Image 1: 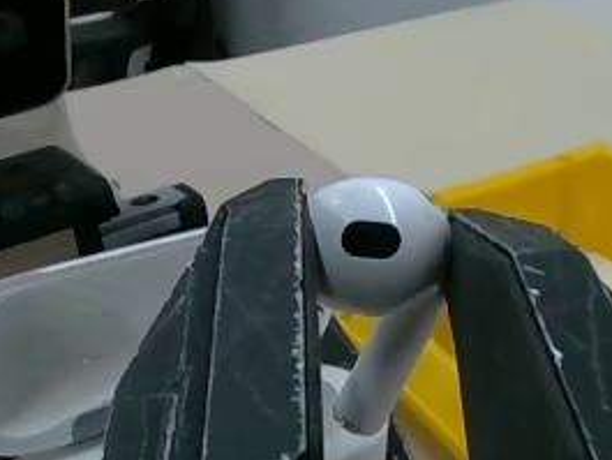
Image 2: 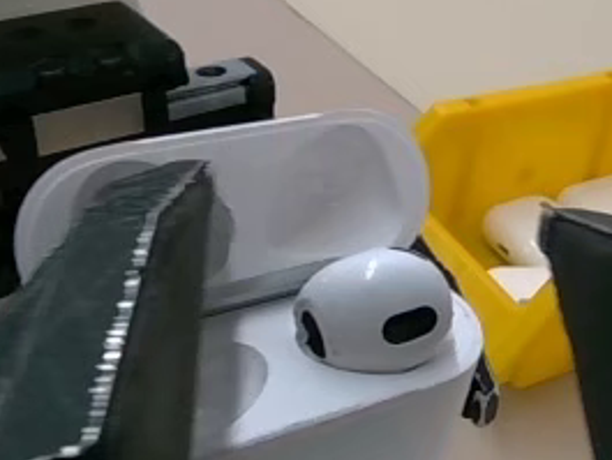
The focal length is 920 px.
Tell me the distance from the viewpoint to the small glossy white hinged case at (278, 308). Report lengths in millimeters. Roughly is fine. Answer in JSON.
{"estimate_mm": 124}
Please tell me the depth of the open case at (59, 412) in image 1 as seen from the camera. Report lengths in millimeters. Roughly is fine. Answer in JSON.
{"estimate_mm": 145}
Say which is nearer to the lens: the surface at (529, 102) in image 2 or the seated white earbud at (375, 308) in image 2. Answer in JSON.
{"estimate": "seated white earbud at (375, 308) in image 2"}
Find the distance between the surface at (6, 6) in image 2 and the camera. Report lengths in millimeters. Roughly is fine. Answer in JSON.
{"estimate_mm": 158}
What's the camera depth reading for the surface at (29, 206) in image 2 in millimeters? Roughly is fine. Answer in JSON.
{"estimate_mm": 129}
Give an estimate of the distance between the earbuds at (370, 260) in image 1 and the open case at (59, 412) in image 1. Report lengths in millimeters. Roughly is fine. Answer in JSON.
{"estimate_mm": 72}
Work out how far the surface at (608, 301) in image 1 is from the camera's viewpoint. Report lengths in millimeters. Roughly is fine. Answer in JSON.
{"estimate_mm": 74}
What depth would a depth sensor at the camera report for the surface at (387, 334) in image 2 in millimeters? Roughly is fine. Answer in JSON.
{"estimate_mm": 111}
